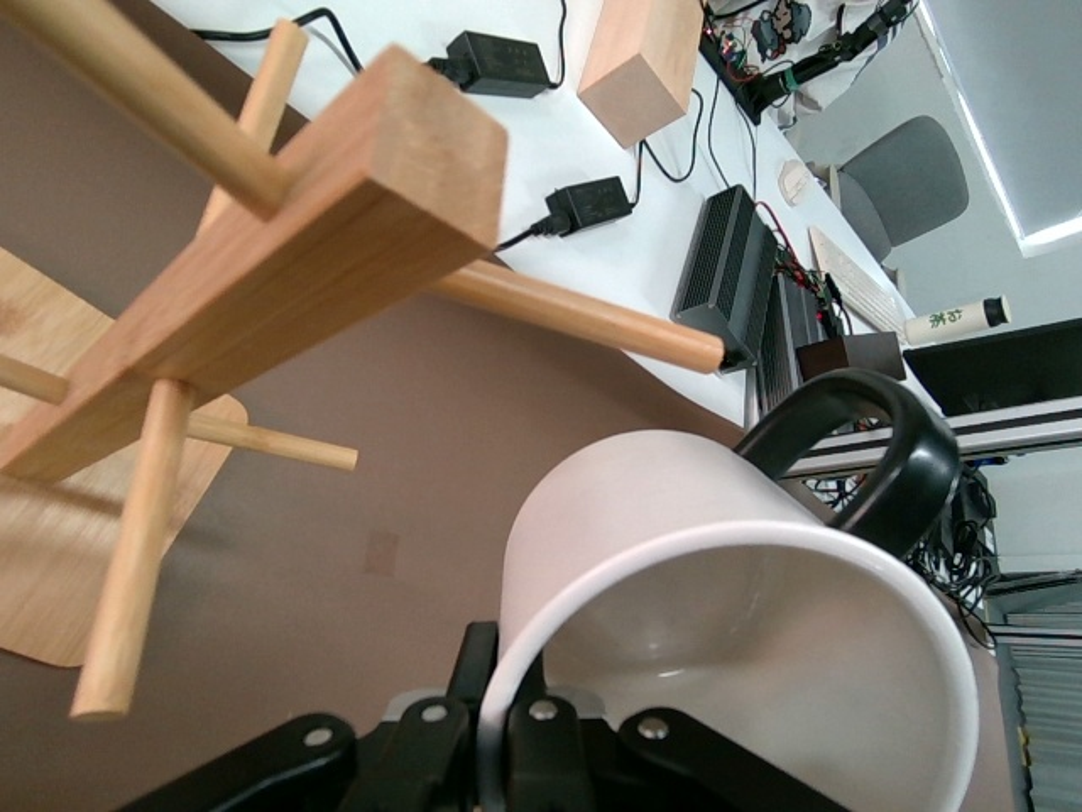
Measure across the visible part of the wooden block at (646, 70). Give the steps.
True span ≈ 12.6 cm
Edges: (587, 60), (692, 79)
Span in the image = √((692 − 587)² + (79 − 60)²) = 107 px
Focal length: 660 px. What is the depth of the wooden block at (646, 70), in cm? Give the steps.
Depth = focal length × true span / span in the image = 660 × 12.6 / 107 = 77.7 cm
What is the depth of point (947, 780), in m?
0.126
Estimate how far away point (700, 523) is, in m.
0.109
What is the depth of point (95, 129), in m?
0.374
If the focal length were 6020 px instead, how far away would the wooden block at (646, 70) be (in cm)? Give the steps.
Depth = focal length × true span / span in the image = 6020 × 12.6 / 107 = 708.9 cm
